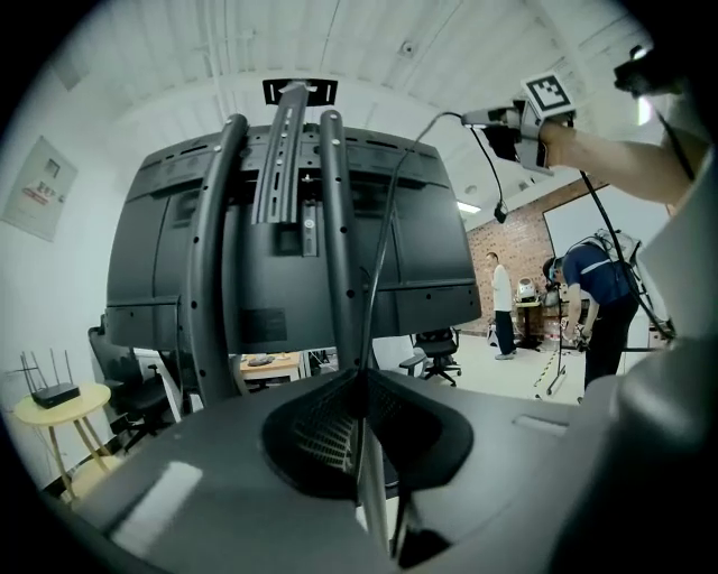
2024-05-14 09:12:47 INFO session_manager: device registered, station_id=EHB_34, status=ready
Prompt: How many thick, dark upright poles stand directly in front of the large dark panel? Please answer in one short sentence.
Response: There are two thick, dark upright poles.

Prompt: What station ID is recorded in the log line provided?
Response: The station ID is EHB_34.

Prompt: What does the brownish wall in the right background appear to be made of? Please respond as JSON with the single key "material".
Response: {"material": "brick"}

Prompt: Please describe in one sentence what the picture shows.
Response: The picture shows a fisheye view of an indoor workspace, with the back of a large dark screen on a stand in the foreground, an arm reaching in at the upper right, and people in the background.

Prompt: Relative to the camera, is the surface at (463, 289) nearer than the black screen stand @ (282, 164)? Answer yes or no.
Response: No

